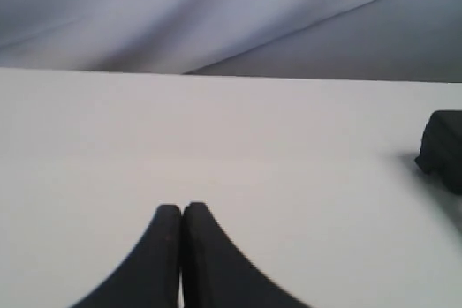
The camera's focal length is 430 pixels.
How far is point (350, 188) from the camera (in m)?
0.447
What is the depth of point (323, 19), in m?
0.894
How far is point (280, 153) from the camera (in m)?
0.503
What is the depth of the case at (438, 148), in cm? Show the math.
Physical span ~ 7.2 cm
Opposite edges: (438, 111), (438, 178)
Span in pixels = 178 - 111 = 67 px
Depth = focal length * physical span / span in pixels = 430 * 7.2 / 67 = 46.2 cm
